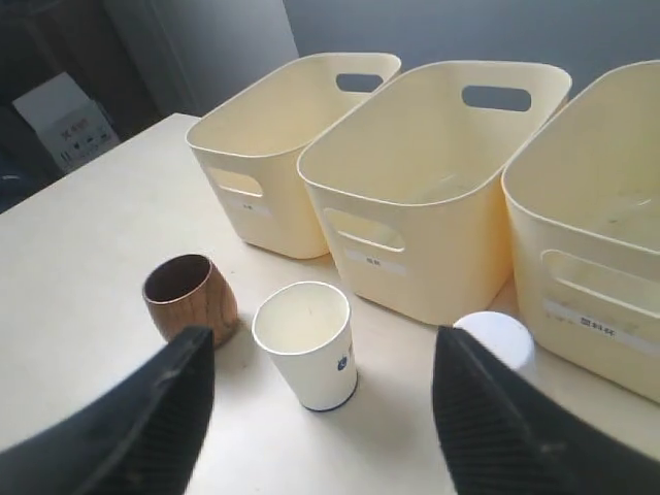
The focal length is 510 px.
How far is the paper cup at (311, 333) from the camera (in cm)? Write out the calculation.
Actual size ≈ 10.0 cm
Edges: (279, 290), (353, 391)
Apparent size = √((353 − 279)² + (391 − 290)²) = 125 px
Depth = focal length × actual size ÷ apparent size = 510 × 10.0 ÷ 125 = 40.8 cm
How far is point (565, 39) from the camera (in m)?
0.773
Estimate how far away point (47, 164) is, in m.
1.693
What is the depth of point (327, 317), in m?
0.420
